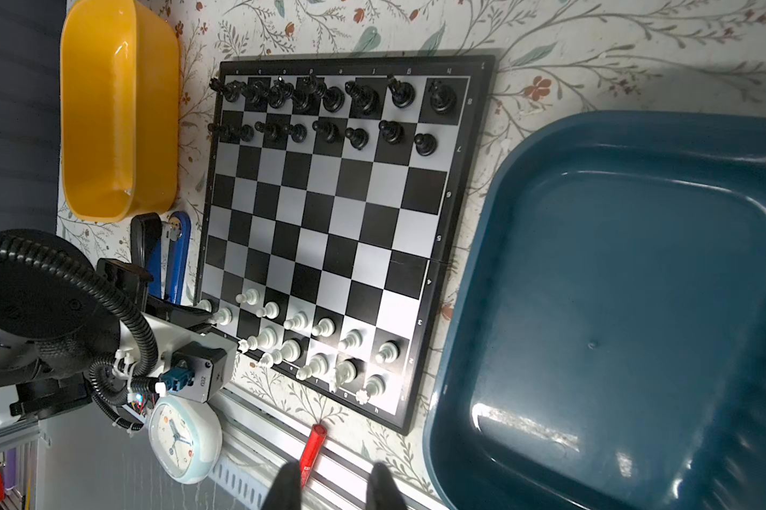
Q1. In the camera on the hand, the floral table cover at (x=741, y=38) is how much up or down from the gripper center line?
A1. 0.11m up

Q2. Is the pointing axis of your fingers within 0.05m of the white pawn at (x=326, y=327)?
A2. No

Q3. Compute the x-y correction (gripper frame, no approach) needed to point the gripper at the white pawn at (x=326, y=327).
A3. 0.01m left, then 0.10m down

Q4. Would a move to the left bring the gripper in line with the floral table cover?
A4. No

